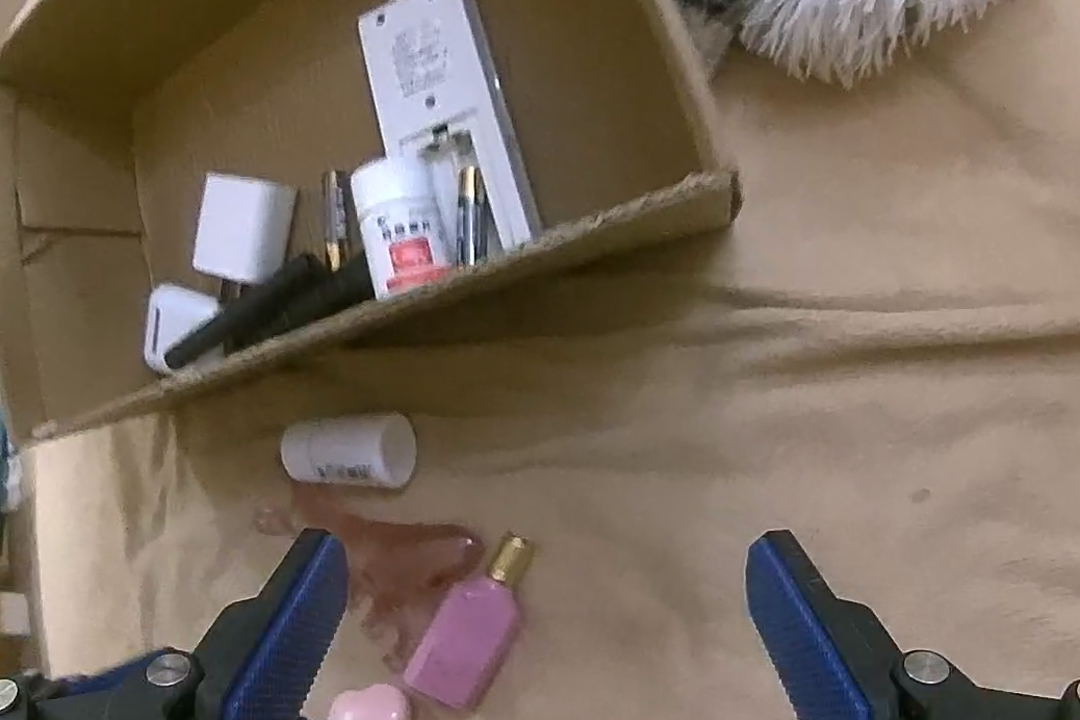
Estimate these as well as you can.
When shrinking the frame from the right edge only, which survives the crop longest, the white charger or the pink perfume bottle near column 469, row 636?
the white charger
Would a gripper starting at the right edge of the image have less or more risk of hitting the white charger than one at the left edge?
less
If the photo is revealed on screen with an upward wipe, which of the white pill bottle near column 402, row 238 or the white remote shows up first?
the white pill bottle
